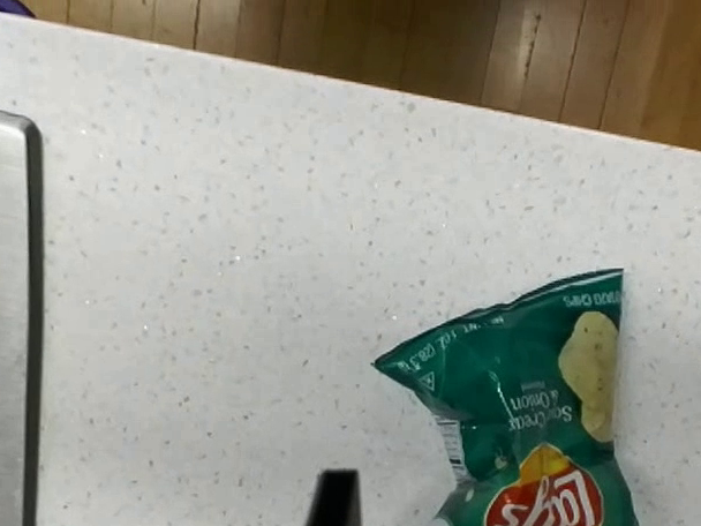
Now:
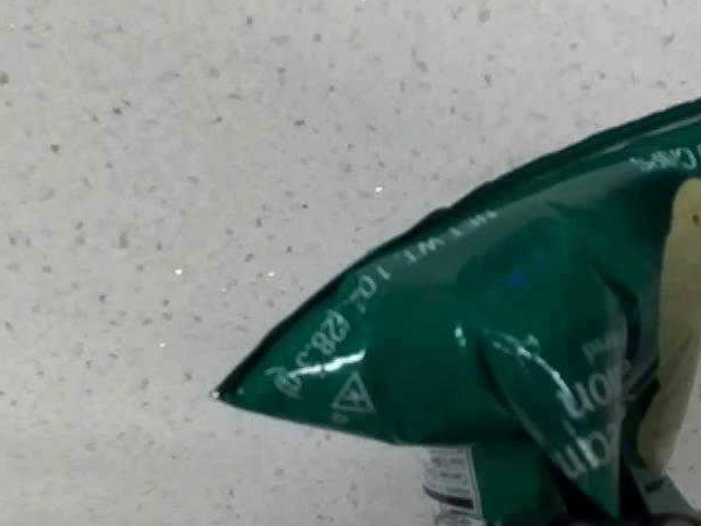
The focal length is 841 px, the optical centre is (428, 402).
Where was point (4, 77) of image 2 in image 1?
[186, 398]
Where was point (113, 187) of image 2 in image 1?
[237, 455]
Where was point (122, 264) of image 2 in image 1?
[237, 494]
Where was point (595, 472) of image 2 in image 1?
moved
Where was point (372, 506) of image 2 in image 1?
out of view
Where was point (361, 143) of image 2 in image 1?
[377, 439]
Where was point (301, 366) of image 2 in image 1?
moved
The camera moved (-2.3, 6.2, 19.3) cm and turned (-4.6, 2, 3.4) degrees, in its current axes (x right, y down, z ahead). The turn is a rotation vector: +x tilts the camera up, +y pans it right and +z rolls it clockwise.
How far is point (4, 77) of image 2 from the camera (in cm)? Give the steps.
Match in image 1: (186, 398)
Lens distortion: small
Without the rotation = (186, 398) rotated by (4.6, -2, -3.4) degrees = (151, 345)
Shift in y = 345 - 77 = 268 px
Pixels from centre = 345 - 402 = -57 px
Depth = (focal length * move down - pixels from centre * move ahead) / shift = (841 * 6.2 - (-57) * 19.3) / 268 = (5214.2 - (-1100.1)) / 268 = 6314.3 / 268 = 23.6 cm
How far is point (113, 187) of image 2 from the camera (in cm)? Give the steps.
Match in image 1: (237, 455)
Lens distortion: small
Without the rotation = (237, 455) rotated by (4.6, -2, -3.4) degrees = (208, 400)
Shift in y = 400 - 187 = 213 px
Pixels from centre = 400 - 402 = -2 px
Depth = (focal length * move down - pixels from centre * move ahead) / shift = (841 * 6.2 - (-2) * 19.3) / 213 = (5214.2 - (-38.6)) / 213 = 5252.8 / 213 = 24.7 cm
